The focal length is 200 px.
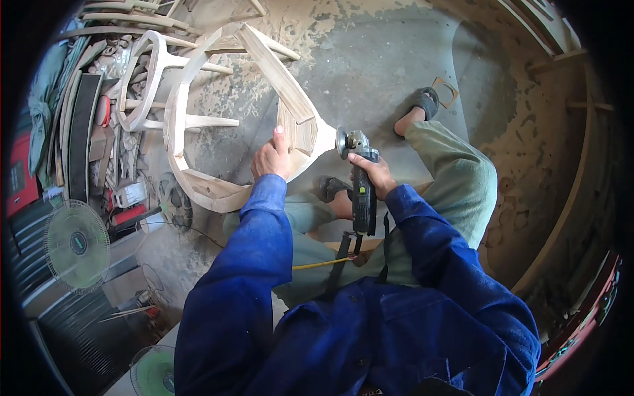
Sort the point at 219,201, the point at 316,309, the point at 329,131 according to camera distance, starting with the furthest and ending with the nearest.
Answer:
the point at 219,201, the point at 329,131, the point at 316,309

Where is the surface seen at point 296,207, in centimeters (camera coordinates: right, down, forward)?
(-6.1, 0.0, 62.5)

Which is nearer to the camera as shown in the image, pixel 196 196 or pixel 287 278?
pixel 287 278

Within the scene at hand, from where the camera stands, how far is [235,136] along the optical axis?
3.104 feet

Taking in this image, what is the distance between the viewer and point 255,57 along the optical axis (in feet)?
1.200

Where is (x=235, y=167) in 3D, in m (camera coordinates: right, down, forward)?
(-0.423, -0.210, 0.988)

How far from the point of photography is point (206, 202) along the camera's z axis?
528mm

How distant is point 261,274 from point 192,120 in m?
0.667

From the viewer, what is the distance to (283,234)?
0.368 metres

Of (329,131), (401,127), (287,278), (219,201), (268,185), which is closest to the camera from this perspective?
(287,278)

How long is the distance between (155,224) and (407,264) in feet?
6.129

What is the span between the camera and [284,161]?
402 millimetres

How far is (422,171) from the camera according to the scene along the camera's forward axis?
745 millimetres

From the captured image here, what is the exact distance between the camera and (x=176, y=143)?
20.19 inches

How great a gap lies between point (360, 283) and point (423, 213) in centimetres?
19.3

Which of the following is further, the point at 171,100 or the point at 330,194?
the point at 330,194

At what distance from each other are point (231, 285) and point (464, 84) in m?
1.025

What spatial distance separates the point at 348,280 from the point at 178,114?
26.82 inches

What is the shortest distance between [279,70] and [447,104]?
0.684 metres

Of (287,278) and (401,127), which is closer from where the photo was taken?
(287,278)

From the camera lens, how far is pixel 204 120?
0.641 m

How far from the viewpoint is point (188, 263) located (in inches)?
53.67

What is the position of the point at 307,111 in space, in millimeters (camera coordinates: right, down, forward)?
(-19, -195, 381)
